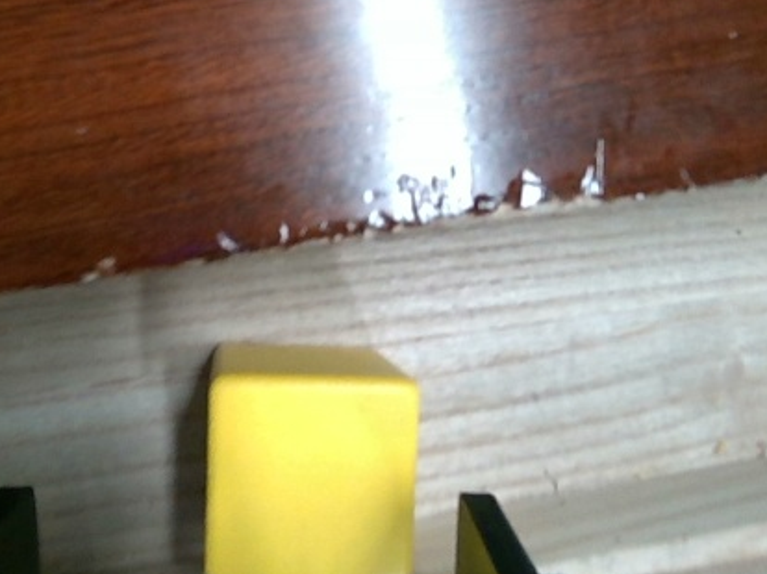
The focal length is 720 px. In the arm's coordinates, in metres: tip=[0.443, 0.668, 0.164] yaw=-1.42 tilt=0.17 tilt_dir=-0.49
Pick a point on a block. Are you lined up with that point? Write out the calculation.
Block: pixel (314, 461)
Where the gripper would land: (253, 506)
Error right in the picture ≈ 0.015 m
Error up in the picture ≈ 0.010 m
Picture right, in the arm's axes = (cos(yaw), sin(yaw)) = (cos(-1.42), sin(-1.42)) = (0.150, -0.989)
Picture up, in the arm's axes = (-sin(yaw), cos(yaw)) = (0.989, 0.150)
Move = error right × picture right + error up × picture up = 0.015 × (0.150, -0.989) + 0.010 × (0.989, 0.150) = (0.012, -0.013) m
Target = tip + move = (0.443, 0.668) + (0.012, -0.013) = (0.455, 0.655) m
Distance to move = √(0.012² + (-0.013)²) = 0.018 m
Lined up (within 0.02 m)? 0.018 < 0.02, so yes
